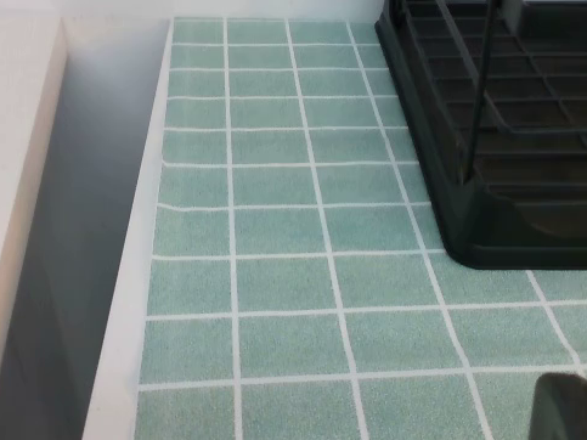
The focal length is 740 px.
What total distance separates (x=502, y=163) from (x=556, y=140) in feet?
0.155

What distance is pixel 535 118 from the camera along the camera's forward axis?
461 mm

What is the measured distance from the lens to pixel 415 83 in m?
0.501

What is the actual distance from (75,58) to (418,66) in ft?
0.918

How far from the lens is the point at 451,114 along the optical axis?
0.435 metres

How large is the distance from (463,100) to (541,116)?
0.052 metres

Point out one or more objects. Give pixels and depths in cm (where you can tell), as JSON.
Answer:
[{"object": "dish rack", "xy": [551, 158], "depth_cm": 41.8}, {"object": "table", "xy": [284, 304]}]

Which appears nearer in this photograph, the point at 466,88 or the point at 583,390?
the point at 583,390

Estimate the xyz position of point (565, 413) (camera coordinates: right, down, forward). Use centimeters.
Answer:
(3.6, 2.6, 9.7)

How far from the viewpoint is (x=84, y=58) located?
60.8 centimetres

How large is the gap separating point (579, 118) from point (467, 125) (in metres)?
0.082

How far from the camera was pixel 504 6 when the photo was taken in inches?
13.30

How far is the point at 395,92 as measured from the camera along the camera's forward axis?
1.775 ft

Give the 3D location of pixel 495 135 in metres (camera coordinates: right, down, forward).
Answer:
(0.117, -0.049, 0.430)

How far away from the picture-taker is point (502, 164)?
1.350 ft

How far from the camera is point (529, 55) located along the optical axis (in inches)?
20.70

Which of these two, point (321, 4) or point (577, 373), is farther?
point (321, 4)

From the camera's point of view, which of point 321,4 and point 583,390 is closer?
point 583,390
